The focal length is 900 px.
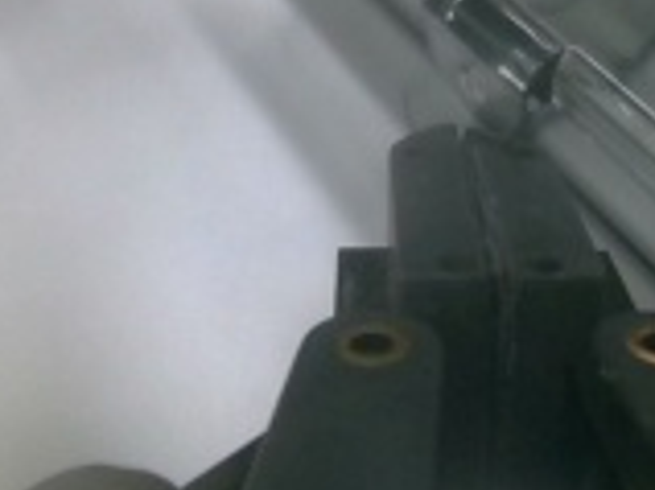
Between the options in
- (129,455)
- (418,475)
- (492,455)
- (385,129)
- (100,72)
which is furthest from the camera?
(100,72)

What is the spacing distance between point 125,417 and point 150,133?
0.060m

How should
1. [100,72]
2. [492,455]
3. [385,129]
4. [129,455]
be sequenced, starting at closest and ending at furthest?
[492,455] < [129,455] < [385,129] < [100,72]

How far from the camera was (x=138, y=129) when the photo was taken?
0.182 metres

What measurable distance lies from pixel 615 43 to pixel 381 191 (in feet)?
0.176

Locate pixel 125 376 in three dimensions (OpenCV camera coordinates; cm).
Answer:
(-3.2, 2.1, 15.0)

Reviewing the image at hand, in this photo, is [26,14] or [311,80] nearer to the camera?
[311,80]

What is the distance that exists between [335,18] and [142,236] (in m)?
0.057

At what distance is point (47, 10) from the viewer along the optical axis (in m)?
0.212

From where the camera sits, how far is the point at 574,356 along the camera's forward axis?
2.89 inches

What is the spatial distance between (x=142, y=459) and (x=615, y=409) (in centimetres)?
9.3

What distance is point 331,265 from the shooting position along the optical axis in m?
0.152

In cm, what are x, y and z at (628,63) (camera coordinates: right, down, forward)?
(5.6, -3.4, 16.1)

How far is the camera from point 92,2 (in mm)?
210

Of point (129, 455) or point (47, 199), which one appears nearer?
point (129, 455)

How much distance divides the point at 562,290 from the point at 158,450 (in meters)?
0.086

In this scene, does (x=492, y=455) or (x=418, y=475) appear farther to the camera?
(x=492, y=455)

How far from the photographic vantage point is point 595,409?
2.61 inches

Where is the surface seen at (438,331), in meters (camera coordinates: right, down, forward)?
(0.009, 0.007, 0.075)

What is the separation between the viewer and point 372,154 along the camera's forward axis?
163 mm

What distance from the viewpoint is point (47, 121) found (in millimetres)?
189

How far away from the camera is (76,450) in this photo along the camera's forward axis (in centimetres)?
14.4
